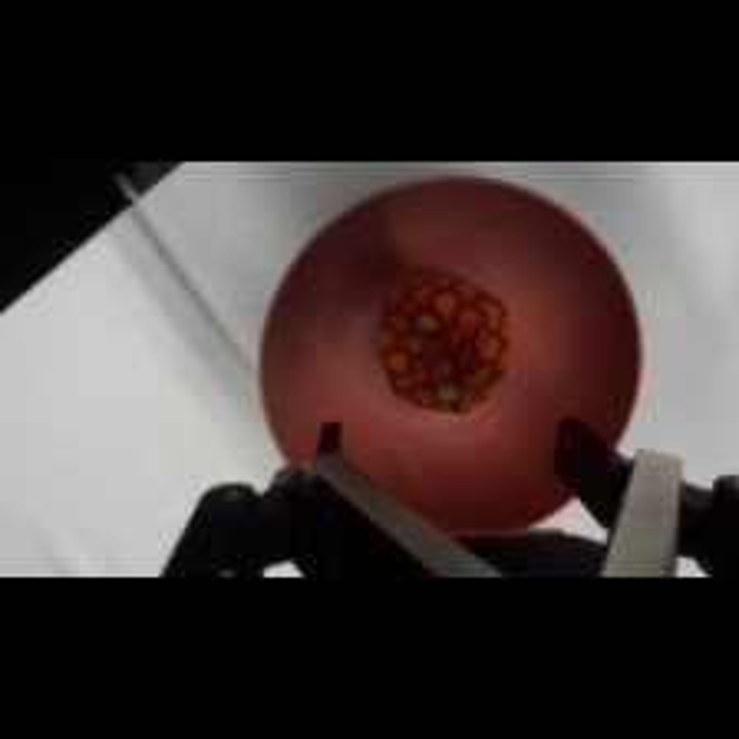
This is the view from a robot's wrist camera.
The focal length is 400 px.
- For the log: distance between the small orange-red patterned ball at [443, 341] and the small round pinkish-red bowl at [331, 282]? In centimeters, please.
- The distance is about 7.1 centimeters.
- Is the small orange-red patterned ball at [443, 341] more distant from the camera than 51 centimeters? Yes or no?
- no
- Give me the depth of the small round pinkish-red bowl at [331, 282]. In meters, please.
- Somewhere near 0.208 meters.
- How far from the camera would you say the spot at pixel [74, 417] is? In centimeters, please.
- 25.8 centimeters or so.
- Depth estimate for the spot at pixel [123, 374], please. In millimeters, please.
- I'd say 250 millimeters.
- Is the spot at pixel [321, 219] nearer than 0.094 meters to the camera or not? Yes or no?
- no
